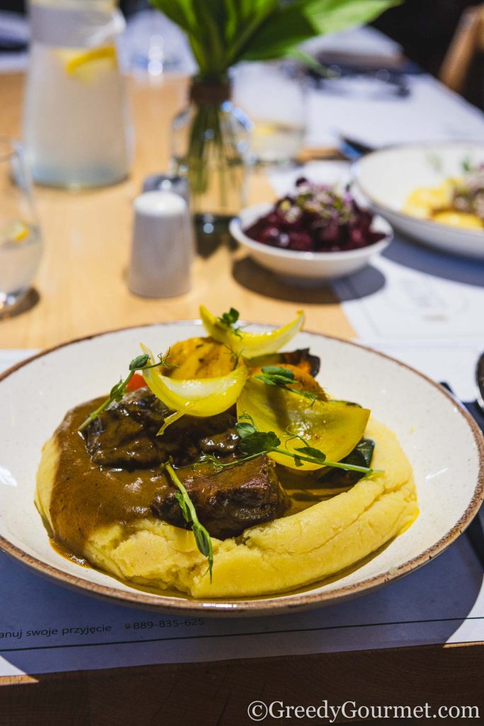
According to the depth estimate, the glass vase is 928 millimeters from the camera.
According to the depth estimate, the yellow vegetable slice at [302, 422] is 578 millimeters from the camera.
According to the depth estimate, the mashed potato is 540 millimeters from the camera.
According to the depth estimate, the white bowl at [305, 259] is 826 millimeters from the camera.
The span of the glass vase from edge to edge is 63 millimeters.
